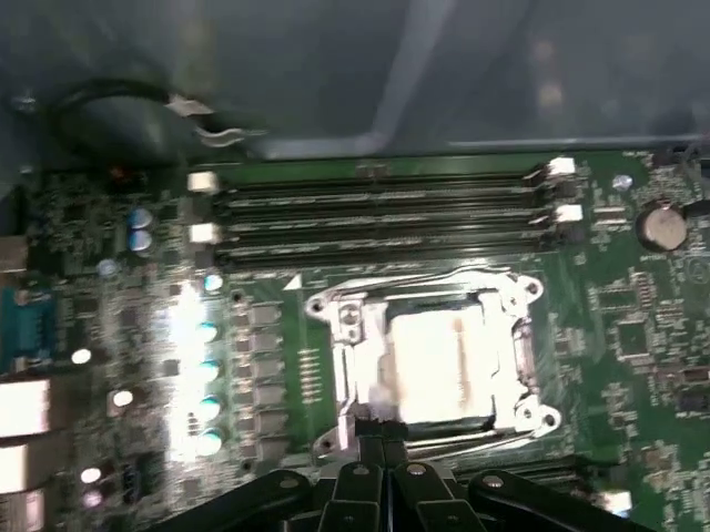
- point-to-point distance the spot at pixel (389, 276)–the cpu located at (444, 364) (millimetres): 42
- point-to-point distance the spot at pixel (470, 374)–the spot at pixel (122, 34) (millimetres): 163
- point-to-point distance the spot at pixel (427, 511)–the spot at pixel (587, 401) (millimetres): 136
- point-to-point distance the spot at pixel (688, 174)–the spot at pixel (185, 336) (millimetres): 245
- depth at the cpu located at (444, 364) (millimetres): 178
